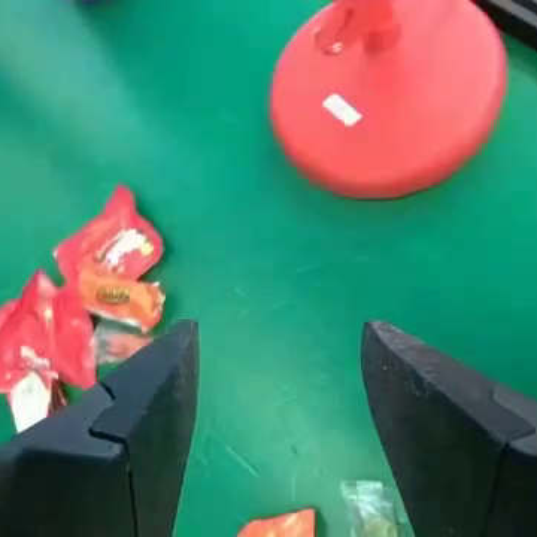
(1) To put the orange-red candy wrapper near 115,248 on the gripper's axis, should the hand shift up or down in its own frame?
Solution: down
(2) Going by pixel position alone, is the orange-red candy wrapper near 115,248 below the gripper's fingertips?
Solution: no
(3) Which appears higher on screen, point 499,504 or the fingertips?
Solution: the fingertips
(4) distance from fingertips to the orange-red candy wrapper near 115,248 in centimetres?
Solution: about 27.3 centimetres
